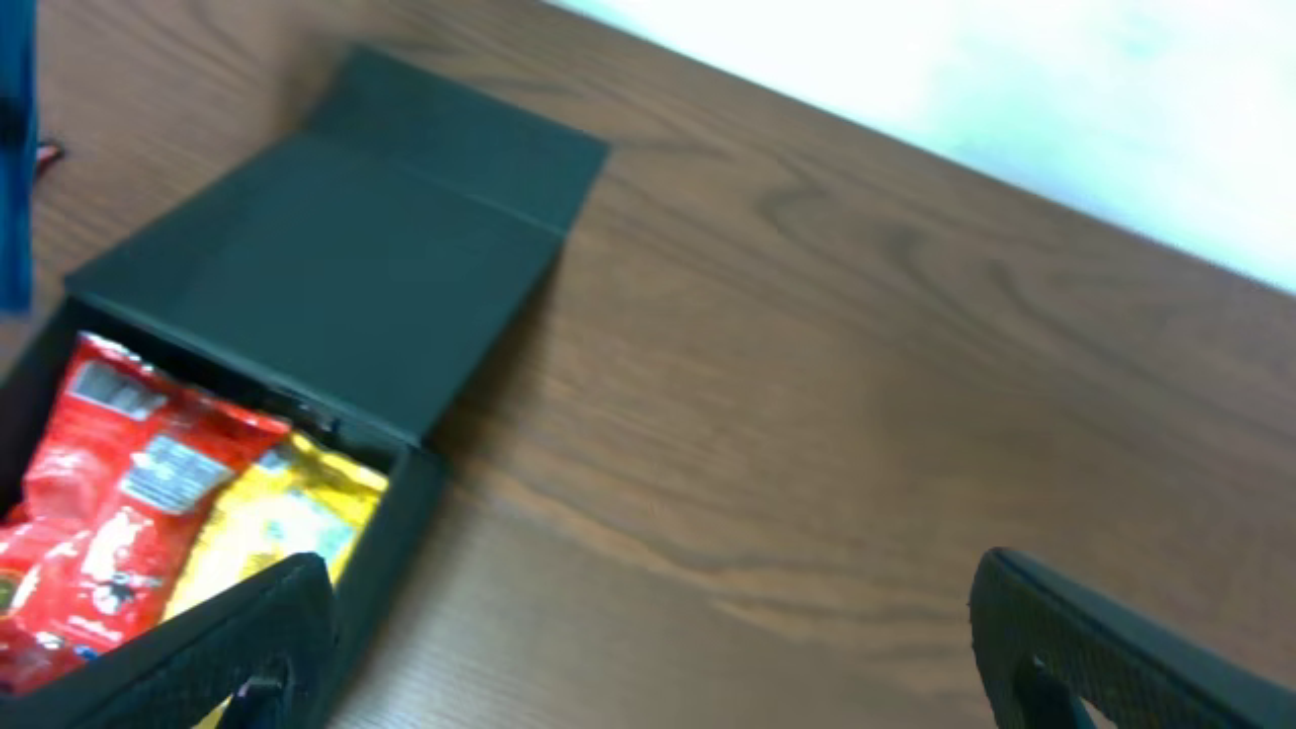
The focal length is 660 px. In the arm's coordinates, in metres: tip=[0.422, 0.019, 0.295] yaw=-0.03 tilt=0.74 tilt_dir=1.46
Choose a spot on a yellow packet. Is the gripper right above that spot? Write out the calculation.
Yellow packet: at (294, 507)
Spot straight below the gripper: (605, 578)
Error right in the picture ≈ -0.163 m
Error up in the picture ≈ 0.034 m
Picture right, in the arm's axes = (cos(yaw), sin(yaw)) = (cos(-0.03), sin(-0.03)) = (1.000, -0.030)
Picture up, in the arm's axes = (-sin(yaw), cos(yaw)) = (0.030, 1.000)
Move = error right × picture right + error up × picture up = -0.163 × (1.000, -0.030) + 0.034 × (0.030, 1.000) = (-0.162, 0.039) m
New position = tip + move = (0.422, 0.019) + (-0.162, 0.039) = (0.260, 0.058) m
Length of the move = √((-0.162)² + 0.039²) = 0.167 m
Lined up (within 0.02 m)? 0.167 ≥ 0.02, so no
